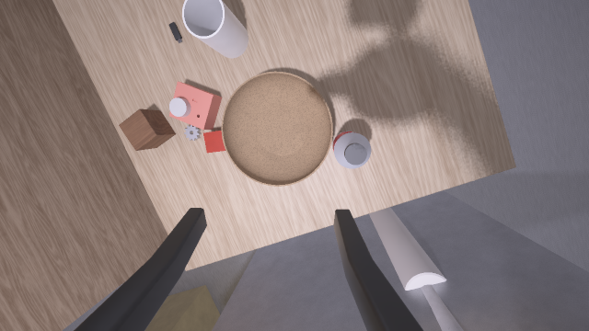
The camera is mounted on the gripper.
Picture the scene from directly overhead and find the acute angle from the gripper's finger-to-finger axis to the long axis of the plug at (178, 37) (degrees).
approx. 66°
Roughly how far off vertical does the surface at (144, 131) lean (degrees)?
approx. 90°
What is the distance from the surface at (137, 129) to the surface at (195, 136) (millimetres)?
approx. 105 mm
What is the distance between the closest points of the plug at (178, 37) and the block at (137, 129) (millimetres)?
approx. 144 mm
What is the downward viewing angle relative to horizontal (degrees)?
approx. 77°
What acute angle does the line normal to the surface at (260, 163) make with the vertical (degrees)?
approx. 35°
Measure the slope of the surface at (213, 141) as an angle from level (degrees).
approx. 0°
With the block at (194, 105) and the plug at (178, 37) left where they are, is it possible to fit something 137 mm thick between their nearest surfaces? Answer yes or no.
no
